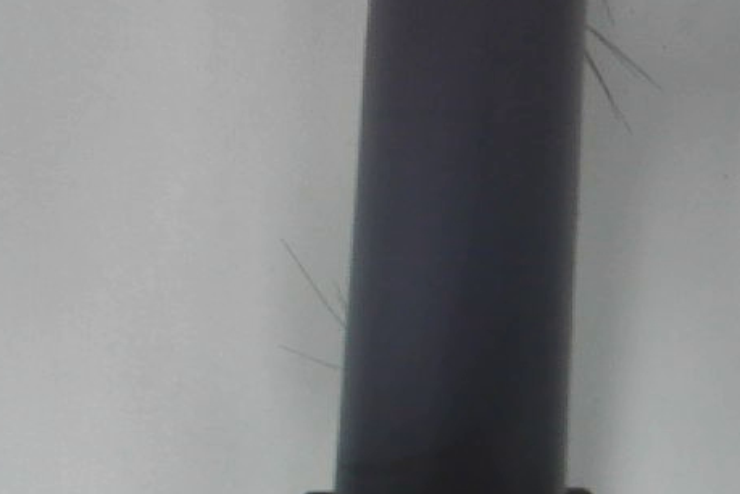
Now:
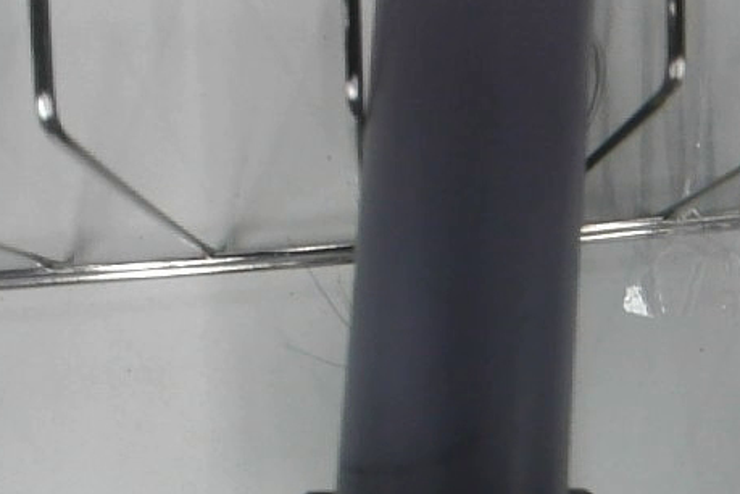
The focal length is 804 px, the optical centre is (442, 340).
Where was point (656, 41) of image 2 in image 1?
out of view
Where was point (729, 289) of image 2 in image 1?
out of view
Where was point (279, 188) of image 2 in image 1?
out of view
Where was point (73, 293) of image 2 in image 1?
out of view
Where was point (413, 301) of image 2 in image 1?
moved
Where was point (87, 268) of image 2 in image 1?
out of view
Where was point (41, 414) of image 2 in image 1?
out of view
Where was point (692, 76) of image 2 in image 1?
out of view
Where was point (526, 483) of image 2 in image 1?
moved
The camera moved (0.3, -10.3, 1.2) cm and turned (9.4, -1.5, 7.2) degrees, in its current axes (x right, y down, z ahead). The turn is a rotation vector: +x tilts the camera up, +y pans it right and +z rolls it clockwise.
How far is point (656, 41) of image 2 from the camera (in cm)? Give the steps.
In image 1: out of view, so can't triangulate
Depth ≈ 20.7 cm
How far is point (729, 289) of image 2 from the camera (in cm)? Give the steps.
In image 1: out of view, so can't triangulate
Depth ≈ 21.0 cm
